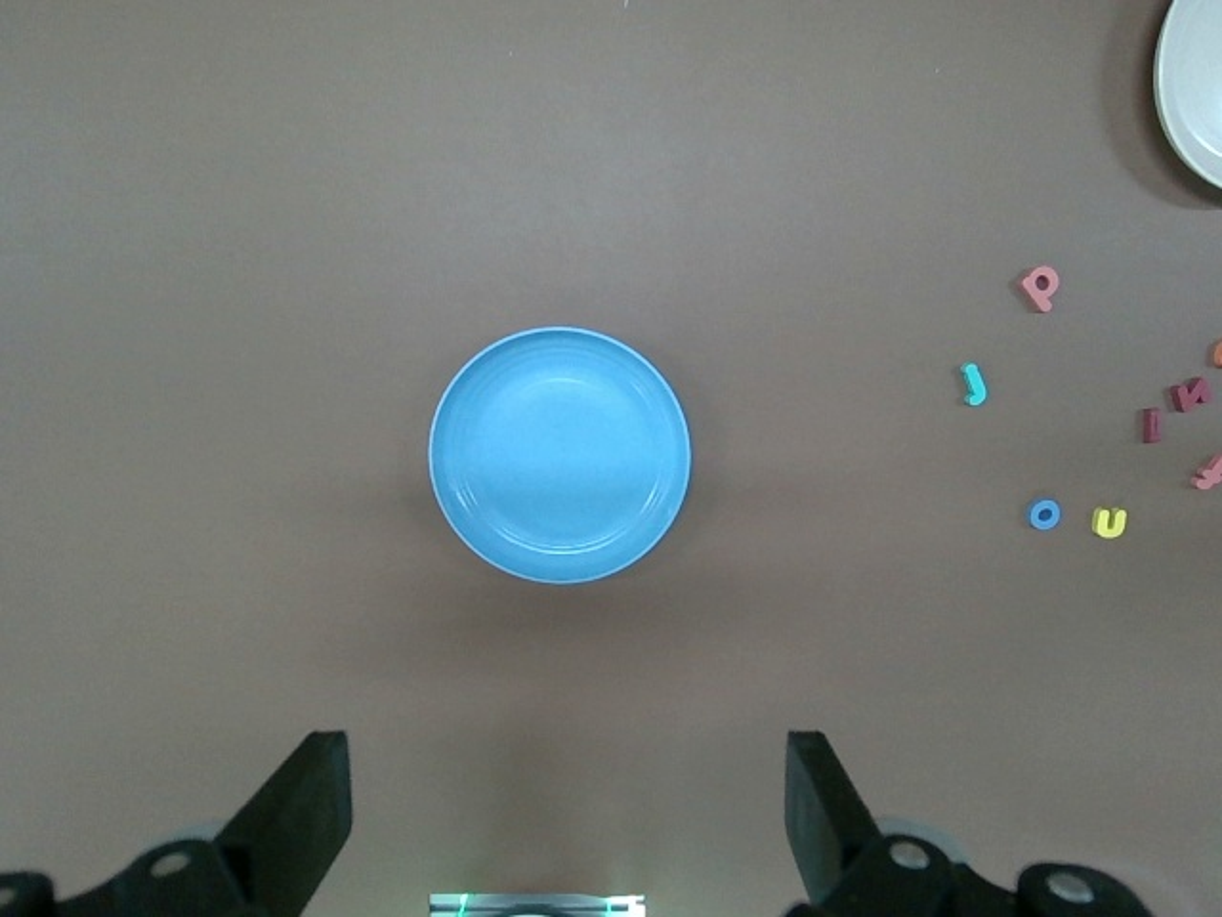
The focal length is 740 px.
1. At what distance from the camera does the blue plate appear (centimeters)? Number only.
57.7
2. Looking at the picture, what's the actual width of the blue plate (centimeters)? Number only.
19.7
